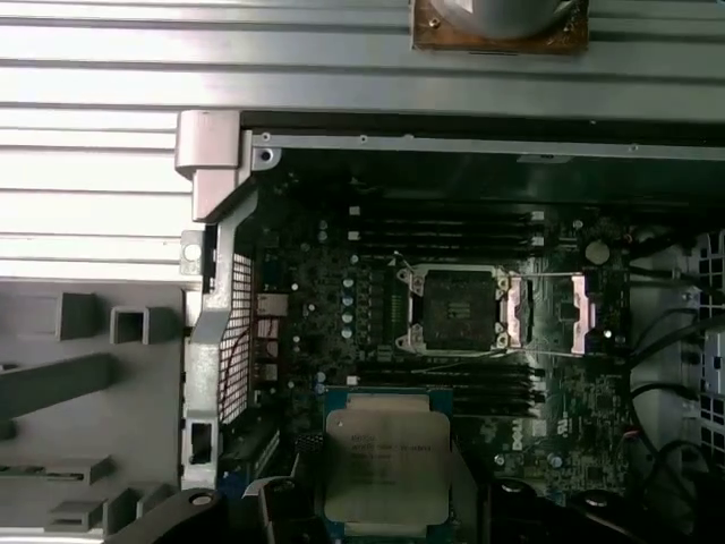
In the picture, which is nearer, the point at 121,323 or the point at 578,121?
the point at 578,121

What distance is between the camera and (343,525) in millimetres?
152

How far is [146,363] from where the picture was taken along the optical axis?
386mm

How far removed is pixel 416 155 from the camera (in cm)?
24.3

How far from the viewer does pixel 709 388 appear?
0.295 metres

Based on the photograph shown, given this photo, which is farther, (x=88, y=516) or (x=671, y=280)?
(x=671, y=280)

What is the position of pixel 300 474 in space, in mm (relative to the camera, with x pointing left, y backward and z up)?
(16, -121, -53)

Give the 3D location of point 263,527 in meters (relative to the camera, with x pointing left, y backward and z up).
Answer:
(0.021, -0.097, -0.055)

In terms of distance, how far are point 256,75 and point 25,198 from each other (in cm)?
23.6

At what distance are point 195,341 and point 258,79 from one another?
0.279m

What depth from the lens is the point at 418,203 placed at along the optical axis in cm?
37.5

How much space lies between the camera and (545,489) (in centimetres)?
36.2

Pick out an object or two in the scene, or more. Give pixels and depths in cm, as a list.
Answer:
- dark socket [454, 308]: 37.0 cm

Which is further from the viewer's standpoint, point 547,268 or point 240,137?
point 547,268

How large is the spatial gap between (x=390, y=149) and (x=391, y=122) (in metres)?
0.013

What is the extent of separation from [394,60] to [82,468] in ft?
1.432

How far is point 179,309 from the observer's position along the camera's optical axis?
1.280 feet

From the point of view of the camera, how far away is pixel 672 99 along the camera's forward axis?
0.401 meters
